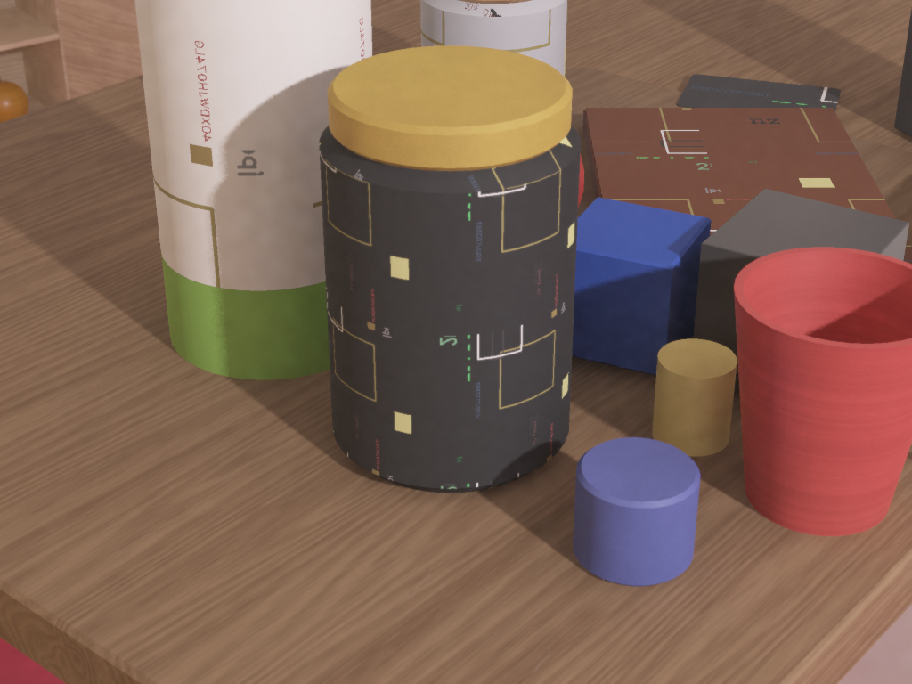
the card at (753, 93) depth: 35 inches
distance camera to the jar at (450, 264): 20 inches
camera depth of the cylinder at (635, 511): 19 inches
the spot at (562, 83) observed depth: 20 inches
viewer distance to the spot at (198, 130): 23 inches
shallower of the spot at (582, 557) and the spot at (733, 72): the spot at (582, 557)
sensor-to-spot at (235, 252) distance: 23 inches
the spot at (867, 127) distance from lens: 34 inches
